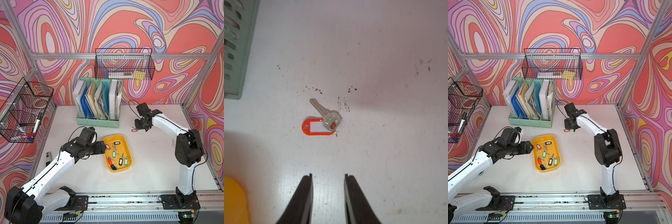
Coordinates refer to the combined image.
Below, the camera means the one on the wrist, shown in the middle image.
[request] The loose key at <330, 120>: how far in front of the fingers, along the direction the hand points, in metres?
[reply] 0.095 m
